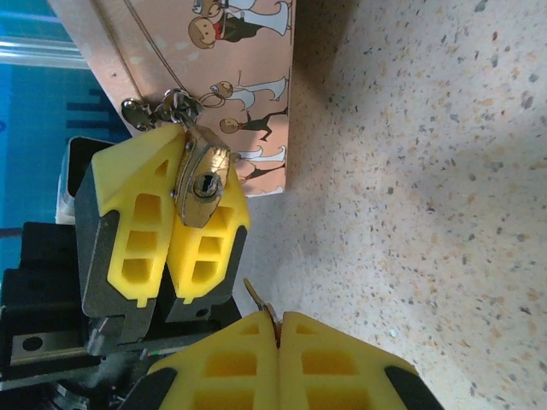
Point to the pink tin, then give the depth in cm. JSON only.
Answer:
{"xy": [155, 51], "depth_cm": 13.1}

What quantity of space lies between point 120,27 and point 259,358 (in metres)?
0.122

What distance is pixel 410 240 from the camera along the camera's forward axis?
0.134 m

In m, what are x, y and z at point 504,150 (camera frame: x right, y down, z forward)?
(0.065, -0.016, 0.094)

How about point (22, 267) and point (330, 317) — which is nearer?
point (22, 267)

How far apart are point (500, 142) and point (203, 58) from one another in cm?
11.1

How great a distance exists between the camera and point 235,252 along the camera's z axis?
14.2 centimetres

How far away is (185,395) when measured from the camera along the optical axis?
2.26 inches

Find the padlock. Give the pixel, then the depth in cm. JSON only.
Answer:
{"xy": [203, 183], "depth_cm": 11.1}

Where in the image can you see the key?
(258, 299)

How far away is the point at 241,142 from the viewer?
0.187m

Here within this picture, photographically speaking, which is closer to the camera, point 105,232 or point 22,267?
point 105,232

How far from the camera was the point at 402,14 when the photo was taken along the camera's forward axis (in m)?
0.132

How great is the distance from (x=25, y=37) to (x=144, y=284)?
865mm

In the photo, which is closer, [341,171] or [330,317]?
[341,171]

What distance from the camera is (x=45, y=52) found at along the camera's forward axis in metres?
0.734

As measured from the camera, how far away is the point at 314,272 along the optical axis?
227 millimetres

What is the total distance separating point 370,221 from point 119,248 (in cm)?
11.0

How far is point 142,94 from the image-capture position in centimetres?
14.7

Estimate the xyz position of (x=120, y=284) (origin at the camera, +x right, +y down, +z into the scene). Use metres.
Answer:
(-0.054, 0.027, 0.117)
